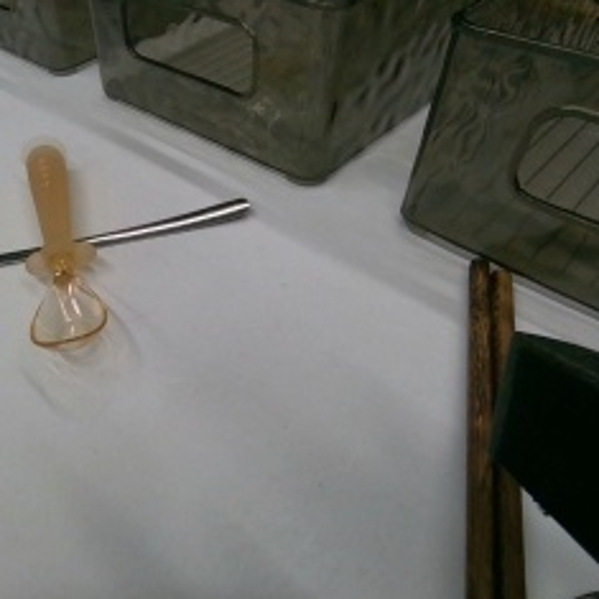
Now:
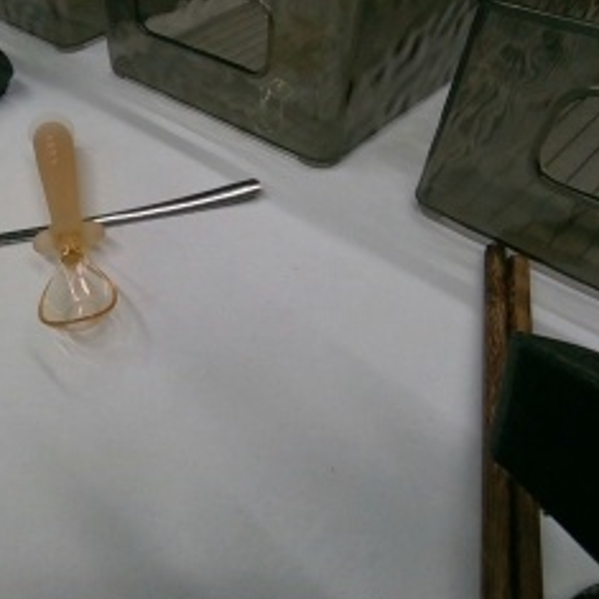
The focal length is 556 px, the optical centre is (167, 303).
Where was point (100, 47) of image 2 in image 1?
[93, 70]
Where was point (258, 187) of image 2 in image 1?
[247, 205]
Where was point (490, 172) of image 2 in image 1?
[472, 189]
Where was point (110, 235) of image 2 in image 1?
[102, 256]
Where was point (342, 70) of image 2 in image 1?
[326, 91]
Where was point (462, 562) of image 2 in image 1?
[449, 575]
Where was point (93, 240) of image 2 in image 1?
[84, 261]
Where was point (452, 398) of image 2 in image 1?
[438, 413]
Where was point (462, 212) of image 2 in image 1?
[446, 228]
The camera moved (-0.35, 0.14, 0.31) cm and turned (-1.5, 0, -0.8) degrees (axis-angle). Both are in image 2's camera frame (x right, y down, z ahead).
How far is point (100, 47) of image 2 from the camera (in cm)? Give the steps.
Match in image 1: (93, 70)
Lens distortion: small
With the camera's turn undone = (93, 70) rotated by (1.5, 0, 0.8) degrees = (96, 52)
Parallax in y = 52 - 47 = 5 px, too small to triangulate
Depth ~ 33.6 cm
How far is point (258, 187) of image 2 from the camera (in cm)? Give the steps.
Match in image 1: (247, 205)
Lens distortion: small
With the camera's turn undone = (247, 205) rotated by (1.5, 0, 0.8) degrees = (249, 191)
Parallax in x = 249 - 258 = -9 px, too small to triangulate
Depth ~ 23.0 cm
